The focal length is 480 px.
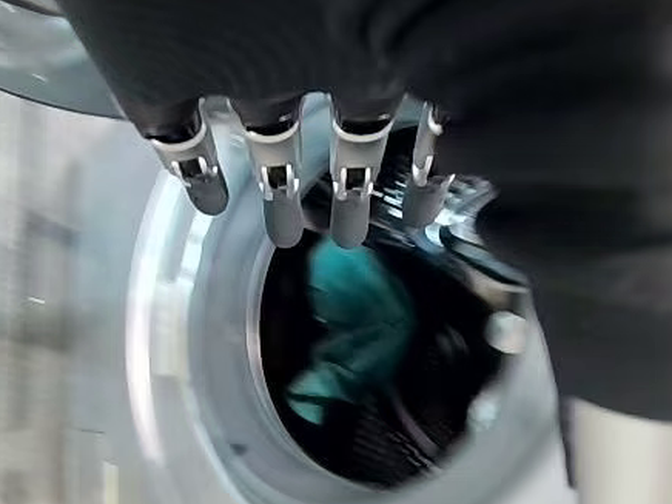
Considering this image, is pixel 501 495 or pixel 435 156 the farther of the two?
pixel 501 495

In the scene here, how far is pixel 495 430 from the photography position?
26.8 cm

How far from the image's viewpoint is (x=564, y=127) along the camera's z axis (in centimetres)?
5.5

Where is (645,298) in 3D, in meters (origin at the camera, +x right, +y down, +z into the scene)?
(0.035, 0.005, 0.056)

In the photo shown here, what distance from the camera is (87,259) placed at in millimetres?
584

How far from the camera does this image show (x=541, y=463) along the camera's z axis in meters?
0.244

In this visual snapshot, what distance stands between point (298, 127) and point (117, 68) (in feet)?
0.199

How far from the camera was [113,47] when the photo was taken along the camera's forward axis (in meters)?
0.081

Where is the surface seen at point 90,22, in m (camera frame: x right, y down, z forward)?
(-0.037, -0.034, 0.076)

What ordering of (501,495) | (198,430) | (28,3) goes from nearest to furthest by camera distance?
(501,495) < (28,3) < (198,430)

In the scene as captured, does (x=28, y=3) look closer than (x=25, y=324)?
Yes

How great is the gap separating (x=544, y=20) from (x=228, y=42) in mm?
45

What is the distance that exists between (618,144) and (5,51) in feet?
1.280

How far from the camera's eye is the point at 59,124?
2.045ft

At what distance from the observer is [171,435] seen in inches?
16.84

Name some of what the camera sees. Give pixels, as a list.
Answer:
- teal garment (359, 327)

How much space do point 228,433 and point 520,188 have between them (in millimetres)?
394

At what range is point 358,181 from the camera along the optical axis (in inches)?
6.00
